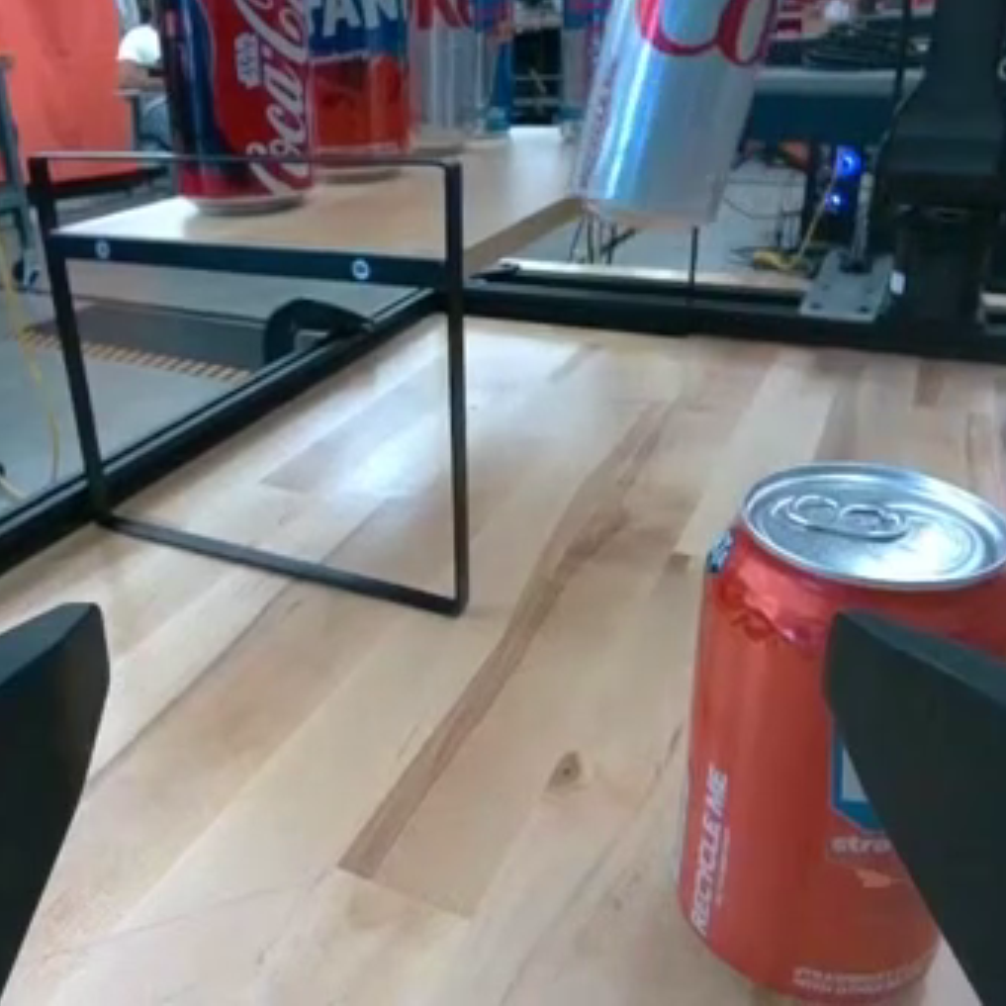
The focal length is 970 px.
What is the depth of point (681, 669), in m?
0.361
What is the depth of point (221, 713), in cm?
35.5
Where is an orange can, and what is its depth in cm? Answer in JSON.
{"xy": [859, 535], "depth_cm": 20.0}
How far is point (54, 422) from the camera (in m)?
2.955
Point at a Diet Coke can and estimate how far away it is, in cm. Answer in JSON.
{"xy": [692, 13], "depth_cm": 36.5}
